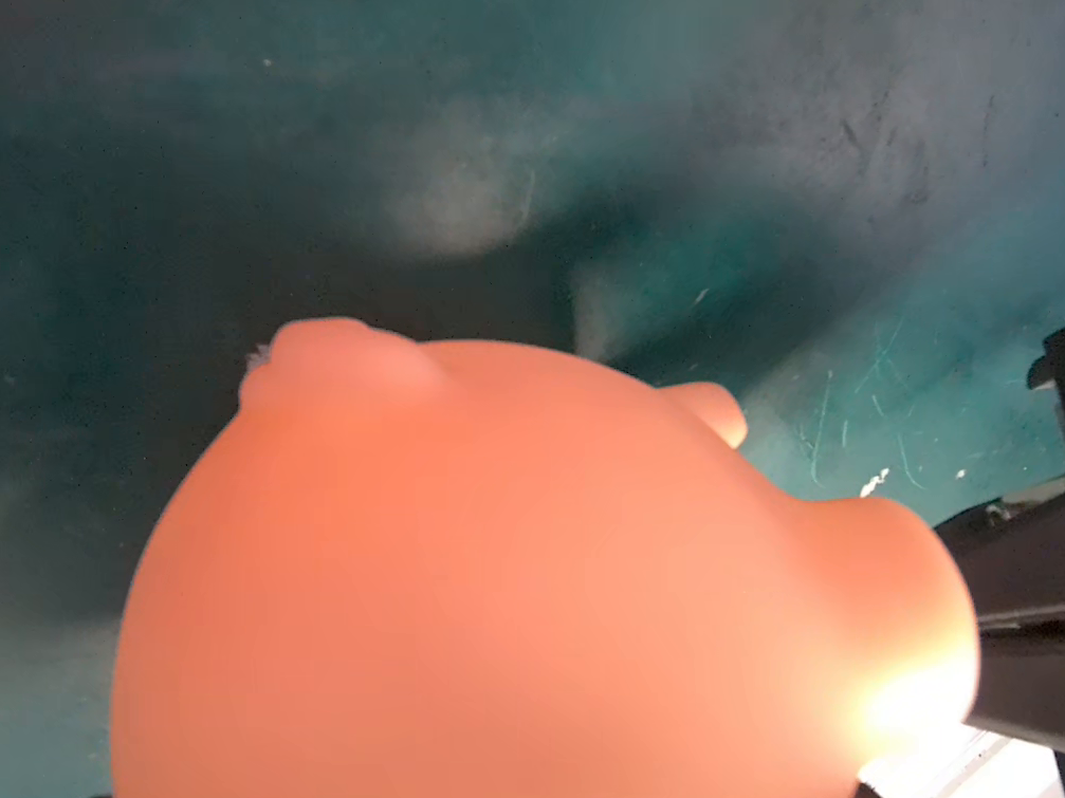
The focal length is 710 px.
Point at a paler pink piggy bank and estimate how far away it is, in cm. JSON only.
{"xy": [515, 674], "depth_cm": 7.5}
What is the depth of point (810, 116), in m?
0.161
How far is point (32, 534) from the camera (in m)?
0.127
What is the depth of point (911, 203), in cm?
18.4
